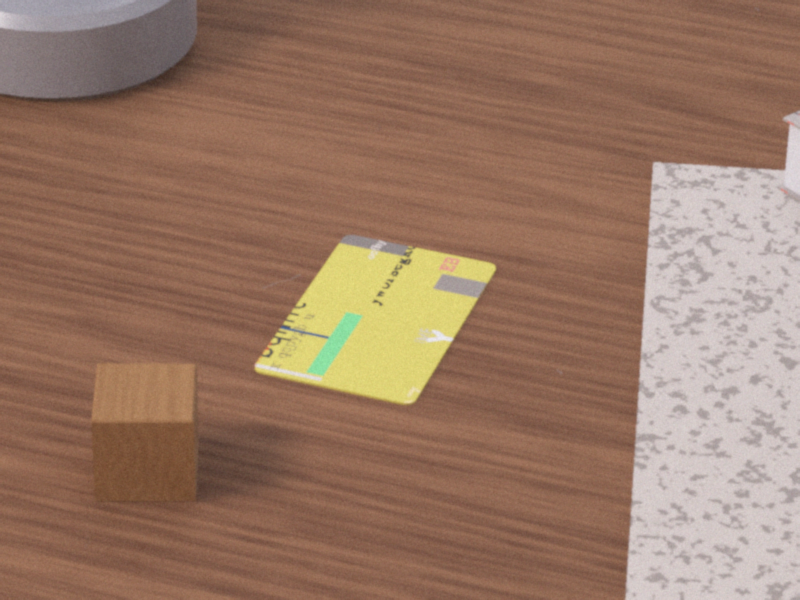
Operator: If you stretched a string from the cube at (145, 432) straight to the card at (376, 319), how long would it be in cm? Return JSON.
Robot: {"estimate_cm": 12.2}
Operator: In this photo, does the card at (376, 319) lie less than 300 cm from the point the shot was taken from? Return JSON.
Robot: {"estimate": true}
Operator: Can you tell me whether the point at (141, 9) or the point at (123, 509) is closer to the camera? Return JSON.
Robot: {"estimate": "point at (123, 509)"}
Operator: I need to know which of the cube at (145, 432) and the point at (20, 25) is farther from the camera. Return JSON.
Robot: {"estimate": "point at (20, 25)"}
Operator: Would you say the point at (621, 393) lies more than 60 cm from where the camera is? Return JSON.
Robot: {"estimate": true}
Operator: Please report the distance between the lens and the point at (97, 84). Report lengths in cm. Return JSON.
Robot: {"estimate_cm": 118.0}
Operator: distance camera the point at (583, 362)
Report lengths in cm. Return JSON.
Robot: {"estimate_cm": 105.4}
